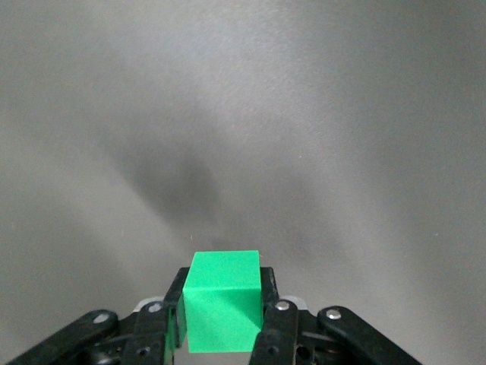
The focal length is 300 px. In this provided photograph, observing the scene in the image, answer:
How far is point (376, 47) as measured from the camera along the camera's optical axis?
0.181m

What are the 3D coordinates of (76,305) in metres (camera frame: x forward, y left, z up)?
(0.236, 0.137, -0.097)

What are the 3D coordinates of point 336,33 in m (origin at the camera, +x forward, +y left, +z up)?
(0.179, -0.056, 0.094)

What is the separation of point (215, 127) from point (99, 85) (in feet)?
0.263

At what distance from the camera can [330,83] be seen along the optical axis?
188 mm

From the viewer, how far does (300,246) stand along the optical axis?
219 millimetres

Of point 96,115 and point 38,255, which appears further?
point 38,255

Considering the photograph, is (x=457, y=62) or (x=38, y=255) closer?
(x=457, y=62)

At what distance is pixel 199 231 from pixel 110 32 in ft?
0.466

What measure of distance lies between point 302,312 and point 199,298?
1.80 inches

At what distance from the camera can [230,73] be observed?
7.36 inches

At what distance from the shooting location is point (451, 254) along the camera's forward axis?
22.0 centimetres

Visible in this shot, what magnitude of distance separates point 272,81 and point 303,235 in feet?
0.360

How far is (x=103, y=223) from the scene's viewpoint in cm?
21.6

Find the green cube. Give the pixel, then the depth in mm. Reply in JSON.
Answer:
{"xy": [222, 300], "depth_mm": 133}

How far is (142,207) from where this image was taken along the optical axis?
212 mm

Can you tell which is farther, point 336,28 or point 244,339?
point 336,28

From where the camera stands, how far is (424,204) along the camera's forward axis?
8.22 inches
